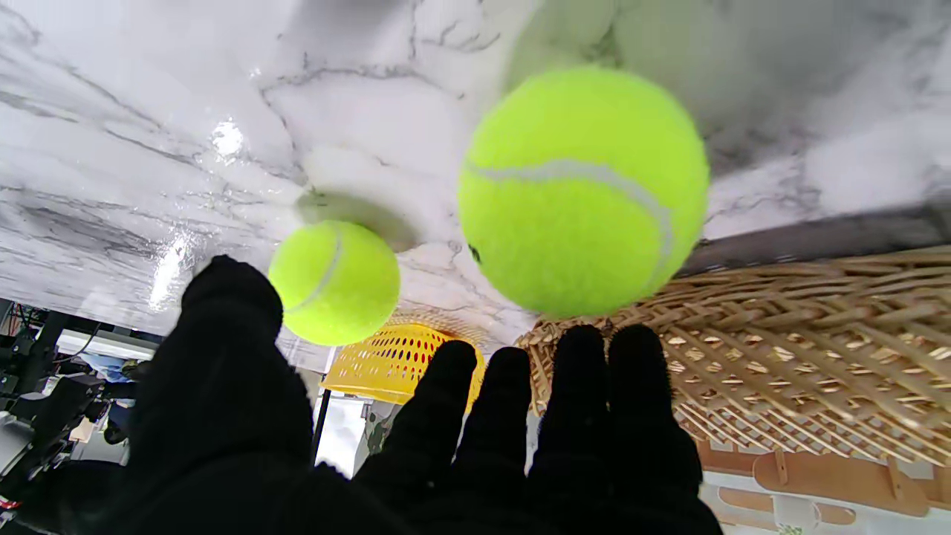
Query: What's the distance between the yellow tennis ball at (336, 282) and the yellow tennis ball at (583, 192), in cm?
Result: 13.0
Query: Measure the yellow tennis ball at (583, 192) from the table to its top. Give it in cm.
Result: 6.2
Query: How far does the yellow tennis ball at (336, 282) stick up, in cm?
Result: 6.0
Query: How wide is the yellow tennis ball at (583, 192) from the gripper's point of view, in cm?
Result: 5.7
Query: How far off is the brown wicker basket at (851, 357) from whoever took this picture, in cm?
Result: 14.1
